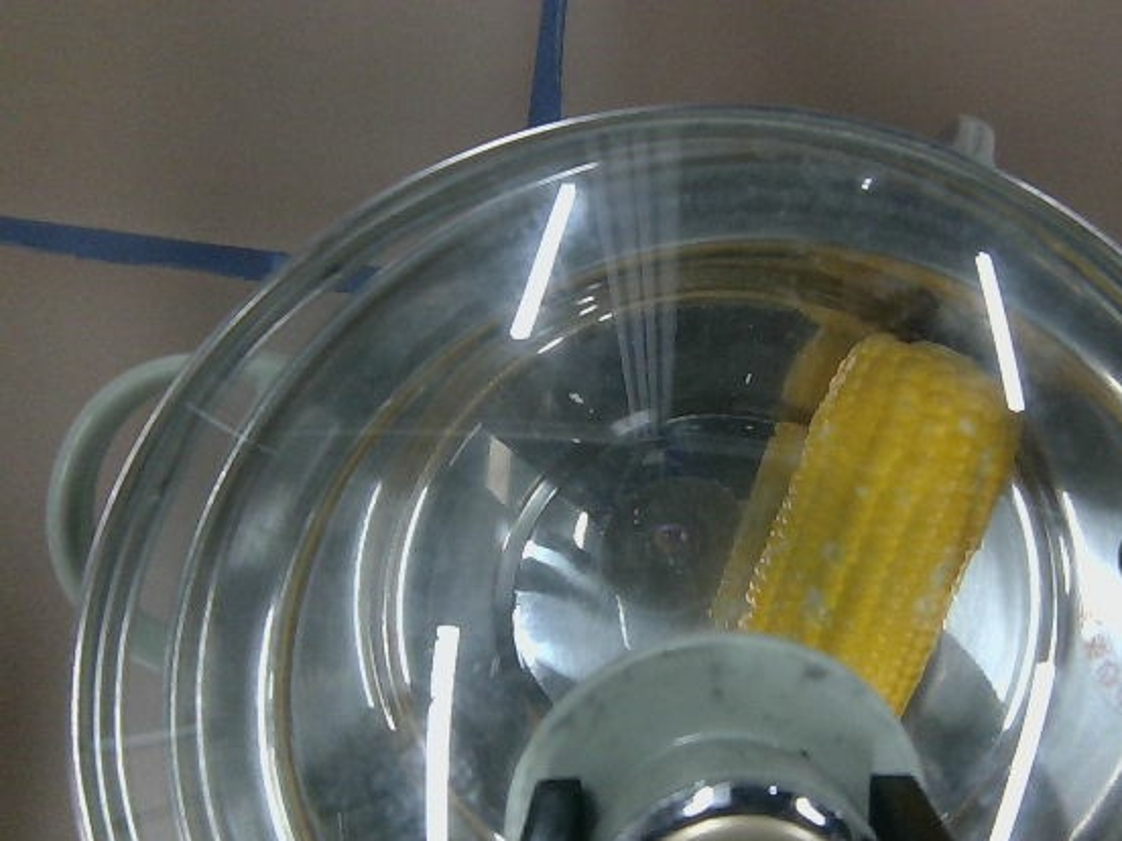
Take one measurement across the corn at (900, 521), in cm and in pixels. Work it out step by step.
Actual size ≈ 4.8 cm
Opposite edges: (794, 474), (972, 554)
Apparent size = √((972 − 794)² + (554 − 474)²) = 195 px
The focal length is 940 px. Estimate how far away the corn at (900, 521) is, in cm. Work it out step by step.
Distance = focal length × actual size ÷ apparent size = 940 × 4.8 ÷ 195 = 23.1 cm
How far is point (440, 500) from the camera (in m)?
0.24
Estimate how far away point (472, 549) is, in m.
0.25
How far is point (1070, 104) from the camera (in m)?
0.30
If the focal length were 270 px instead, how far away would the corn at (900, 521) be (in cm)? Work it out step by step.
Distance = focal length × actual size ÷ apparent size = 270 × 4.8 ÷ 195 = 6.6 cm
